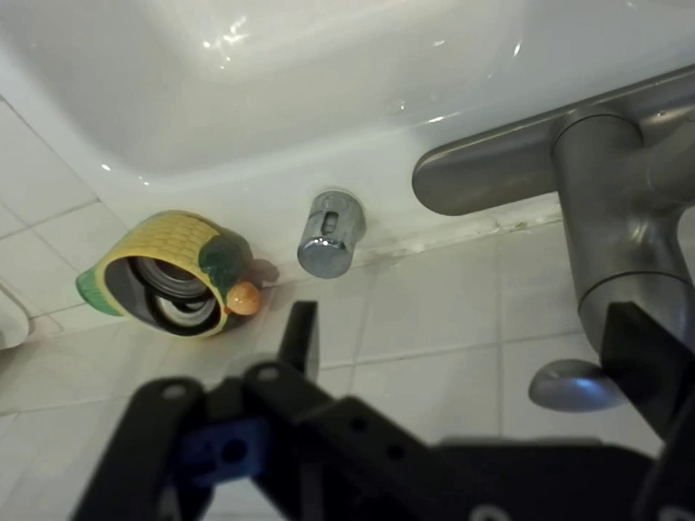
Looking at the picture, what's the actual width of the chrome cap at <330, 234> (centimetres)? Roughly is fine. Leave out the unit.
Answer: 4
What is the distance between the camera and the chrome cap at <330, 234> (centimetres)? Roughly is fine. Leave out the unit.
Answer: 39
